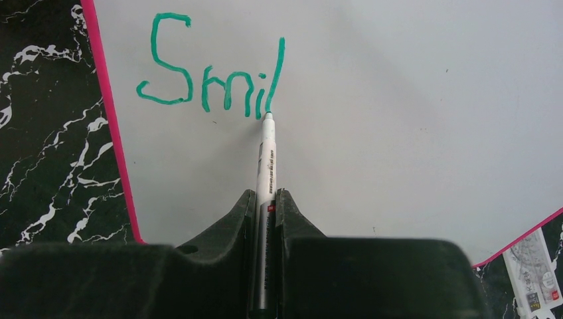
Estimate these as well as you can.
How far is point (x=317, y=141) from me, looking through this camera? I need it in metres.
0.213
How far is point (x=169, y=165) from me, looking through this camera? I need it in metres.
0.221
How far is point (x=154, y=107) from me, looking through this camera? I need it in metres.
0.186
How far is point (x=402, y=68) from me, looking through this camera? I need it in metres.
0.174
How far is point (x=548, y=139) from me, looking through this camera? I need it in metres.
0.220
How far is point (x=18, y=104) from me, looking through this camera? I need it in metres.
0.311
